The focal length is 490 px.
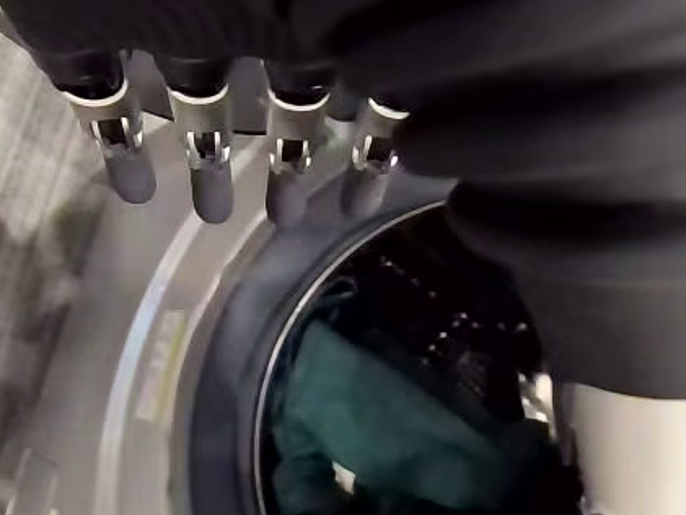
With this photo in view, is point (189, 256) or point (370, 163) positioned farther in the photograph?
point (189, 256)

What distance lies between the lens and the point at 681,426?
0.290 feet

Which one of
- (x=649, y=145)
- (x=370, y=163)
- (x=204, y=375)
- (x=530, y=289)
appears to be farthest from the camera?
(x=204, y=375)

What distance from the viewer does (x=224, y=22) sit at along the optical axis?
75 millimetres

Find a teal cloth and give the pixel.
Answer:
(385,429)

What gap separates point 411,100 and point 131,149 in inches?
4.43

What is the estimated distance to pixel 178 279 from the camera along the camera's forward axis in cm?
33.6

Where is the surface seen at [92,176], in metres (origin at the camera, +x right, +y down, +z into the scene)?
(-0.338, -0.108, 0.653)

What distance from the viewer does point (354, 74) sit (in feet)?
0.22

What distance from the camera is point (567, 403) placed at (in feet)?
0.33

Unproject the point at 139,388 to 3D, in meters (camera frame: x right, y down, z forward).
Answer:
(-0.135, 0.087, 0.316)

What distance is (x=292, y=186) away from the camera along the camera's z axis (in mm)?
185

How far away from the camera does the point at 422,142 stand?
0.07m

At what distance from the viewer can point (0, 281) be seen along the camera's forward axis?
1.886 ft

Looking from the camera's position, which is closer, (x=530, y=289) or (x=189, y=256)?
(x=530, y=289)

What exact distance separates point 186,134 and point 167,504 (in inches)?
9.55

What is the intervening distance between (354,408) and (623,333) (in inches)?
14.22

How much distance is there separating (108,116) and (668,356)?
0.13 meters
